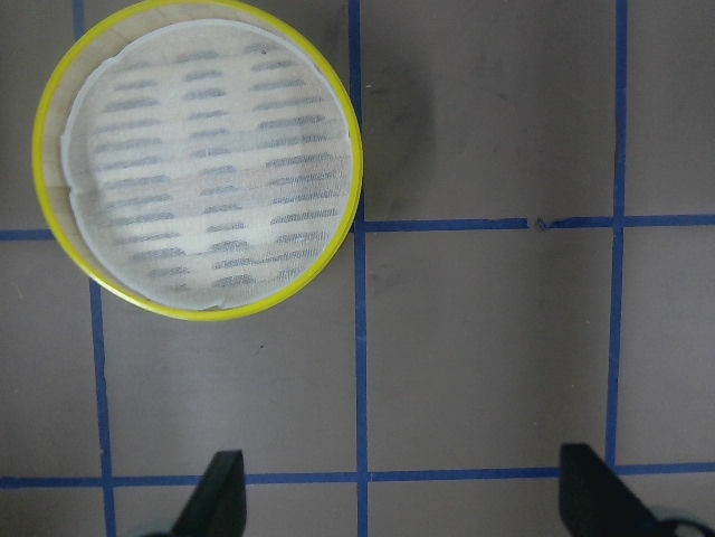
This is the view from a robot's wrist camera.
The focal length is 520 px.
In this image, the depth of the spot at pixel [549, 476] is roughly 497 millimetres.
In this image, the depth of the spot at pixel [324, 510] is roughly 499 millimetres.
The distance between the lens and the spot at pixel [516, 472] is 497 millimetres.
